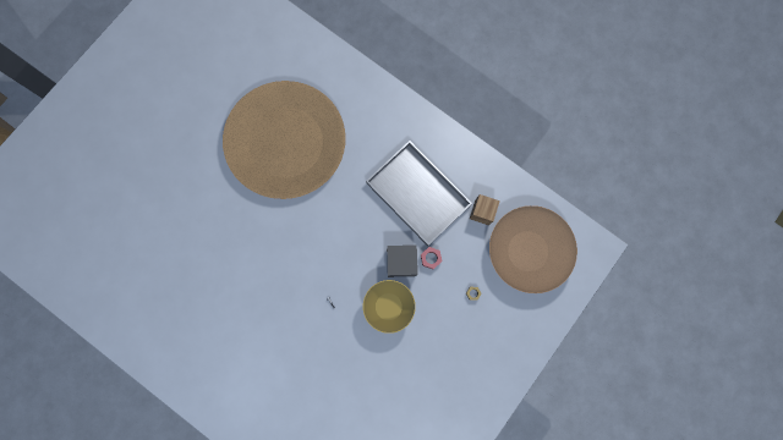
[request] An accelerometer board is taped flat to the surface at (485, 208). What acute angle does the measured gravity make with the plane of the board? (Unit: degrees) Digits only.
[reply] 90
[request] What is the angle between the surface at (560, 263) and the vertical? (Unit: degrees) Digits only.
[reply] 52
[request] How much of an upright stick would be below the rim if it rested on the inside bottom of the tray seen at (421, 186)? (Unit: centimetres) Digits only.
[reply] 2.1
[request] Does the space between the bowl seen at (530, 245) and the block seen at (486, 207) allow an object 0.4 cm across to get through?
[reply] yes
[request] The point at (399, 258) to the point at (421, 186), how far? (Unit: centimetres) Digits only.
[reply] 16.9
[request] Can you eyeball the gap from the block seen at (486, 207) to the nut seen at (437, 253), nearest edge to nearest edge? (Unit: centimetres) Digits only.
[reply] 9.1
